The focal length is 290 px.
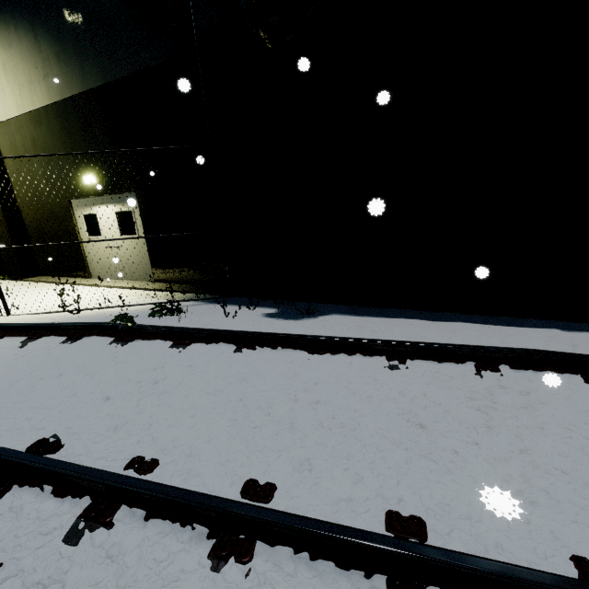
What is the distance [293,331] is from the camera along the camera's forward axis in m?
4.00

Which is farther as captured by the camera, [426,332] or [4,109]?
[4,109]

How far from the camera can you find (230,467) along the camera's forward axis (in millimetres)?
1959

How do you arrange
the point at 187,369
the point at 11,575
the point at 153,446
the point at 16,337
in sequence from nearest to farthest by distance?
1. the point at 11,575
2. the point at 153,446
3. the point at 187,369
4. the point at 16,337

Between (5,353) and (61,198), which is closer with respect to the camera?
(5,353)

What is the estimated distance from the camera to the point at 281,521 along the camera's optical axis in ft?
4.73

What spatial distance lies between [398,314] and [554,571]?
3.88 metres

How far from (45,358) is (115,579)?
130 inches

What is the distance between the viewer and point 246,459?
199cm

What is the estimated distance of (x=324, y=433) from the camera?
2209 mm

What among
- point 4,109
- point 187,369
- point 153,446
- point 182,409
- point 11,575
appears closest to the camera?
point 11,575

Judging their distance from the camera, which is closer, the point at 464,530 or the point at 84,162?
the point at 464,530

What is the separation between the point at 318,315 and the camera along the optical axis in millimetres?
5266

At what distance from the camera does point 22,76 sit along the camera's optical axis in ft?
27.2

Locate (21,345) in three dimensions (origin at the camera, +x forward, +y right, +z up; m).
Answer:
(4.20, -3.89, -0.73)

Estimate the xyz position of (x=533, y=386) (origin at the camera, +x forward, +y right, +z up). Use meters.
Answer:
(2.60, 2.11, -0.82)

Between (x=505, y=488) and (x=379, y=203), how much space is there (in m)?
1.97

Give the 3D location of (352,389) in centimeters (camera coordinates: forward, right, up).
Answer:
(273, 53, -88)

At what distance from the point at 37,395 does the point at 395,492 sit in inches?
132

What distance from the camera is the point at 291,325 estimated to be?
4227 millimetres

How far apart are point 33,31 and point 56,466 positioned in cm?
1113

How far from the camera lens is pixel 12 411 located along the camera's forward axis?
8.80 feet

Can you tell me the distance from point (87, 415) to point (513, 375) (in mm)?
3891
